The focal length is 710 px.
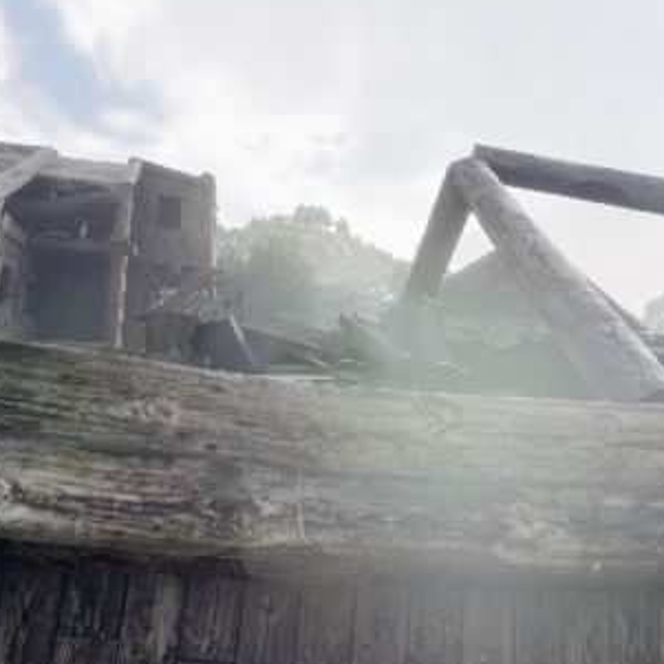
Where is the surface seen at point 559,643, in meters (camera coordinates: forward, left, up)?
(3.15, -1.01, -1.37)

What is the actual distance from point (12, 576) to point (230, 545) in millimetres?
853

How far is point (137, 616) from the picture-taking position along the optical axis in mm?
2968

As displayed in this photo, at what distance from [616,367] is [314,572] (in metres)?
2.23

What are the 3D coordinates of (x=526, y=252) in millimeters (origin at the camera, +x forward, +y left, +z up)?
(5781, -1634, 672)

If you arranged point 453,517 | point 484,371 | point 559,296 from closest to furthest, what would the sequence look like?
point 453,517, point 559,296, point 484,371

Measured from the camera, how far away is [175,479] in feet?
9.80

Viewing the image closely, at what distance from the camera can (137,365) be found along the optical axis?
311 cm

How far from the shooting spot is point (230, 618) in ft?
9.87

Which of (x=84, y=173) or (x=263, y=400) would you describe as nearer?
(x=263, y=400)

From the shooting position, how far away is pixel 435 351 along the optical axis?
283 inches

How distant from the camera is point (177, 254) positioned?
21654mm

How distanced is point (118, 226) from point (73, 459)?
17.2m

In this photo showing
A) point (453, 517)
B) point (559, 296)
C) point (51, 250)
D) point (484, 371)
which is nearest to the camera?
point (453, 517)

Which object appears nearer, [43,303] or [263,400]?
[263,400]

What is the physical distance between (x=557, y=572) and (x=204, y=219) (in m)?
19.8

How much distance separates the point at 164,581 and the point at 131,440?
589mm

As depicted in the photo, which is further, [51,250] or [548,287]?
[51,250]

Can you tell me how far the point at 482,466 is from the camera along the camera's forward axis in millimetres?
3184

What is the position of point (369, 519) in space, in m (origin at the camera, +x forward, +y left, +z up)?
(3.02, -0.17, -0.78)

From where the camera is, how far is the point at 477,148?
842cm

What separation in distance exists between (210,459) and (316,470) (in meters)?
0.45

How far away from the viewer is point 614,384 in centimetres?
407
